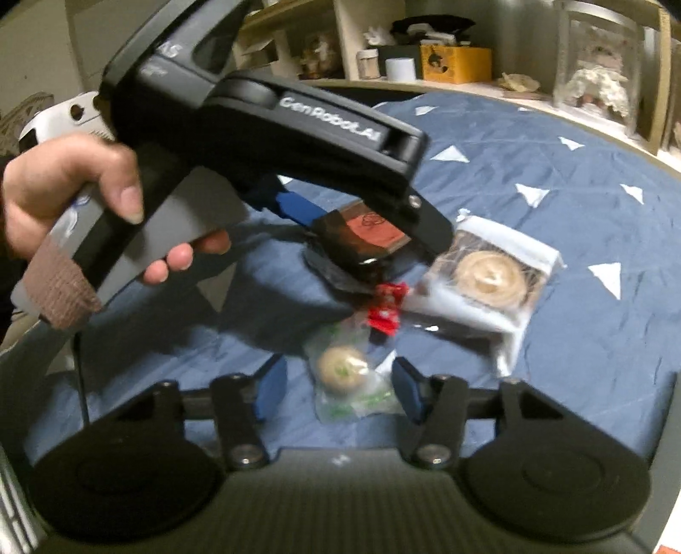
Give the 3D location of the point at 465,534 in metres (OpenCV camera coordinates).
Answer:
(0.020, 0.038, 0.035)

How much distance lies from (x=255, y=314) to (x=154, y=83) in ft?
0.528

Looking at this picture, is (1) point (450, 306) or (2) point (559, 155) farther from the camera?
(2) point (559, 155)

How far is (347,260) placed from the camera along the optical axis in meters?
0.196

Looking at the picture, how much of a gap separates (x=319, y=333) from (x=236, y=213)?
0.089m

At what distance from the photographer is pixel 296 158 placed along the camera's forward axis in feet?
0.339

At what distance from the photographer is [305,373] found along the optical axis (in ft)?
0.601

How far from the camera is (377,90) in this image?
668 mm

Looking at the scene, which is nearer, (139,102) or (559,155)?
(139,102)

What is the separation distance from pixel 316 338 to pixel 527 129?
0.387m

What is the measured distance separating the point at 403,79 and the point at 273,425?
72.3cm

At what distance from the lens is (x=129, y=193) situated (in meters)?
0.111

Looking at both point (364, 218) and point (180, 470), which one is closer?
point (180, 470)

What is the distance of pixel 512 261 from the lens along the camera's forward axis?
0.180 meters

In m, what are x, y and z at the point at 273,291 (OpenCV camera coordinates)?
(-0.048, 0.002, 0.226)

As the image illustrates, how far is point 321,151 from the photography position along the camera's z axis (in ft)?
0.312

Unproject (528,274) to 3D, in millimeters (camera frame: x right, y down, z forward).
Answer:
(117, -9, 172)

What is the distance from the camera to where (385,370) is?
0.177m

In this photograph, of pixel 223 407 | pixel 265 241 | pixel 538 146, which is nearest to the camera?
pixel 223 407

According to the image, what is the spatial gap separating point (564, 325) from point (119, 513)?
0.231 m

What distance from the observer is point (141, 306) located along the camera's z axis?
0.764ft

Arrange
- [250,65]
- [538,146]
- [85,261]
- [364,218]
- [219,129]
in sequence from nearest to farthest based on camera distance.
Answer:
[219,129], [85,261], [364,218], [538,146], [250,65]
